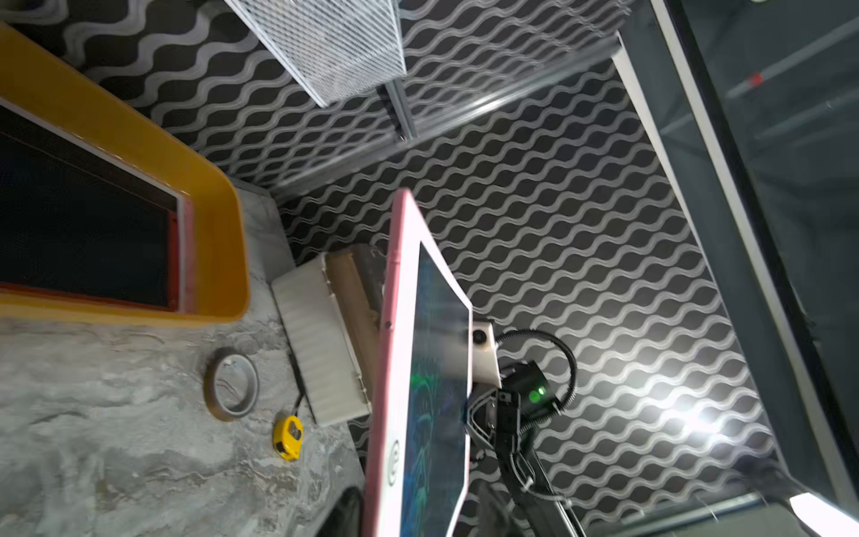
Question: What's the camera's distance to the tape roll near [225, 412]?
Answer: 0.416 m.

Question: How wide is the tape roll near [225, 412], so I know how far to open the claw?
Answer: 0.083 m.

